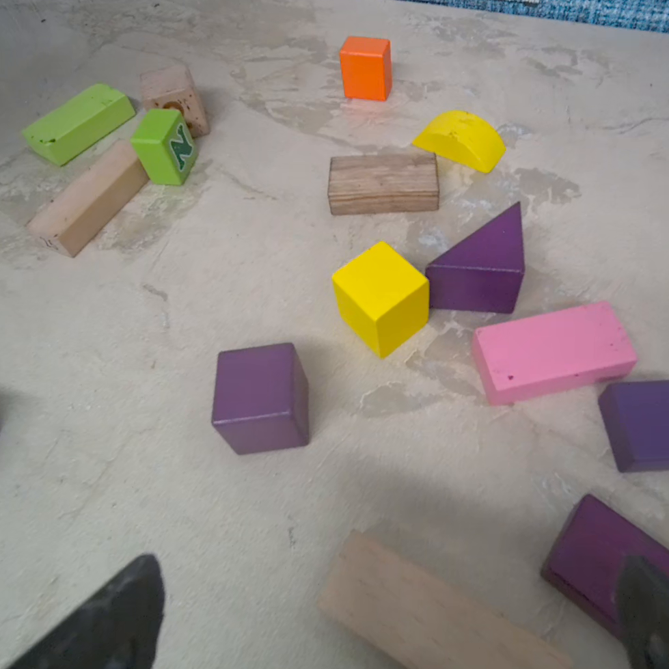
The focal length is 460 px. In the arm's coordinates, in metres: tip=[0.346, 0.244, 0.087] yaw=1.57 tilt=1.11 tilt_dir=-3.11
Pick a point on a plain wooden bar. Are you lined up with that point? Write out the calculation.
Plain wooden bar: at (446, 633)
Going straight down, the gripper lands at: (402, 627)
Error right in the picture: about 0.013 m
Error up in the picture: about -0.002 m
Picture right, in the arm's axes = (cos(yaw), sin(yaw)) = (cos(1.57), sin(1.57)) = (0.001, 1.000)
Picture up, in the arm's axes = (-sin(yaw), cos(yaw)) = (-1.000, 0.001)
Move = error right * picture right + error up * picture up = 0.013 * (0.001, 1.000) + (-0.002) * (-1.000, 0.001) = (0.002, 0.013) m
Target = tip + move = (0.346, 0.244) + (0.002, 0.013) = (0.348, 0.257) m
Distance to move = sqrt(0.002^2 + 0.013^2) = 0.013 m
Lined up (within 0.02 m)? 0.013 < 0.02, so yes
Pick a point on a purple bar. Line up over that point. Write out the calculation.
Purple bar: at (594, 545)
Going straight down, the gripper lands at: (402, 627)
Error right in the picture: about 0.063 m
Error up in the picture: about 0.021 m
Picture right, in the arm's axes = (cos(yaw), sin(yaw)) = (cos(1.57), sin(1.57)) = (0.001, 1.000)
Picture up, in the arm's axes = (-sin(yaw), cos(yaw)) = (-1.000, 0.001)
Move = error right * picture right + error up * picture up = 0.063 * (0.001, 1.000) + 0.021 * (-1.000, 0.001) = (-0.021, 0.063) m
Target = tip + move = (0.346, 0.244) + (-0.021, 0.063) = (0.325, 0.307) m
Distance to move = sqrt((-0.021)^2 + 0.063^2) = 0.066 m
Lined up already (within 0.02 m)? 0.066 >= 0.02, so no
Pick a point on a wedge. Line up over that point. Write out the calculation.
Wedge: at (484, 265)
Going straight down, the gripper lands at: (402, 627)
Error right in the picture: about 0.036 m
Error up in the picture: about 0.121 m
Picture right, in the arm's axes = (cos(yaw), sin(yaw)) = (cos(1.57), sin(1.57)) = (0.001, 1.000)
Picture up, in the arm's axes = (-sin(yaw), cos(yaw)) = (-1.000, 0.001)
Move = error right * picture right + error up * picture up = 0.036 * (0.001, 1.000) + 0.121 * (-1.000, 0.001) = (-0.121, 0.036) m
Target = tip + move = (0.346, 0.244) + (-0.121, 0.036) = (0.225, 0.280) m
Distance to move = sqrt((-0.121)^2 + 0.036^2) = 0.126 m
Lined up already (within 0.02 m)? 0.126 >= 0.02, so no
